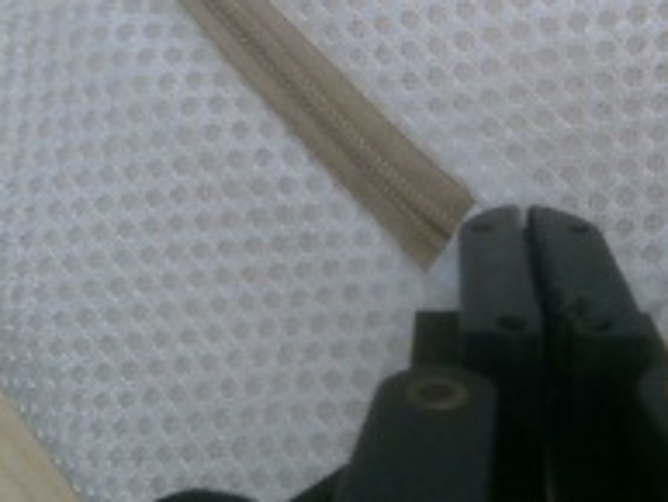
The surface at column 610, row 399 sits 6.8 cm from the camera.
The surface at column 500, row 43 appears at a camera distance of 11.0 cm.
The surface at column 250, row 64 has a depth from the camera of 12.3 cm.
The distance from the camera to the surface at column 43, row 43 is 13.4 cm.
The straight-line distance between the surface at column 500, row 43 and the surface at column 261, row 39 is 3.9 cm.
The surface at column 261, row 39 has a depth from the camera of 12.3 cm.
The distance from the camera to the surface at column 25, row 8 is 13.5 cm.
The 3D distance between the surface at column 583, row 244 and the surface at column 610, row 399 comes to 2.0 cm.
